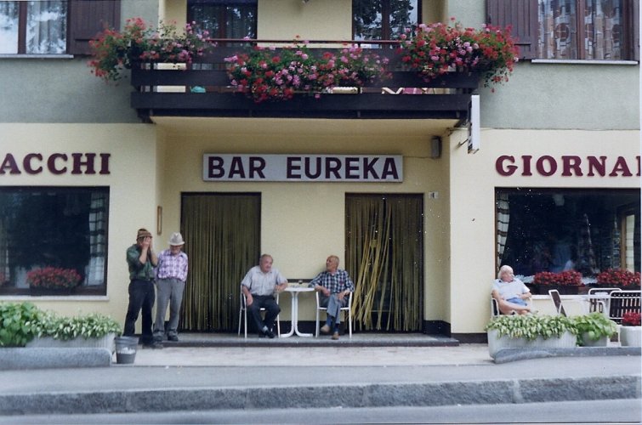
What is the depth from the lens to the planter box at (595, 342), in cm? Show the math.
Opposite edges: (581, 339), (610, 343)
Real span across the line of sight ~ 37.2 cm
Apparent span = sqrt((610 - 581)**2 + (343 - 339)**2) = 29 px
Focal length ~ 850 px
Distance from the camera = focal length * real span / apparent span = 850 * 37.2 / 29 = 1090.3 cm
